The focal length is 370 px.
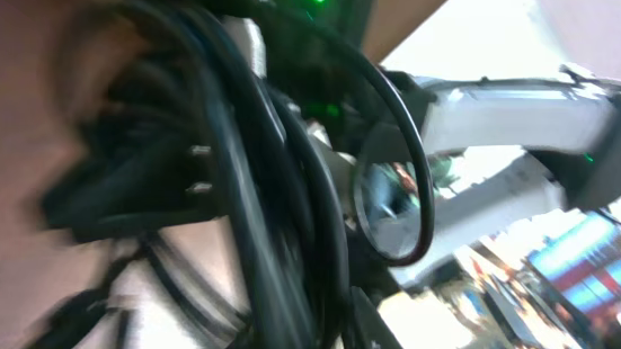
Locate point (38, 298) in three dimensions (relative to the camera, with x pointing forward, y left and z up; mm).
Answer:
(297, 216, -99)

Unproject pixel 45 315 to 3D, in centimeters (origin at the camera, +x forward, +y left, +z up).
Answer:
(29.2, 20.7, -11.1)

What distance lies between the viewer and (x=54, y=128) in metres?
0.425

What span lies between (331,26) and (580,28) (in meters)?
3.038

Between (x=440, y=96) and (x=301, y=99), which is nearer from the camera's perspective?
(x=301, y=99)

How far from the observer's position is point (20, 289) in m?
0.292

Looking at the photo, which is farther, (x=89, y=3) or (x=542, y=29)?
(x=542, y=29)

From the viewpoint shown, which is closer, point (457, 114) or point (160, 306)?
point (457, 114)

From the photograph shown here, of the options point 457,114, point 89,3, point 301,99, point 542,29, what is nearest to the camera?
point 301,99

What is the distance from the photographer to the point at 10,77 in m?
0.431

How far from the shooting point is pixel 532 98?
0.305m

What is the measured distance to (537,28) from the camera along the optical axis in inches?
105.24

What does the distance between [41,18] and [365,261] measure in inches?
22.64

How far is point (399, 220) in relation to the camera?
0.402m

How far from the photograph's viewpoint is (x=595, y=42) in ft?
7.928

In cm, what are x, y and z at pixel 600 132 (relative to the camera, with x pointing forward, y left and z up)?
(32.6, -26.9, 3.9)

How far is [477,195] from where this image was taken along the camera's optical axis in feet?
1.281

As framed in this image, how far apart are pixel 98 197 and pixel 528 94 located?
1.065ft

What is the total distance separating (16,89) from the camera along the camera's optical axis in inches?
16.67

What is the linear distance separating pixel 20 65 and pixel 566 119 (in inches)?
23.67

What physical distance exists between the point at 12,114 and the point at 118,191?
349 mm

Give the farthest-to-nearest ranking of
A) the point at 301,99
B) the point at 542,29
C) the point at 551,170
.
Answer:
the point at 542,29 → the point at 551,170 → the point at 301,99

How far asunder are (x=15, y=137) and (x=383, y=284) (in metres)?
0.412
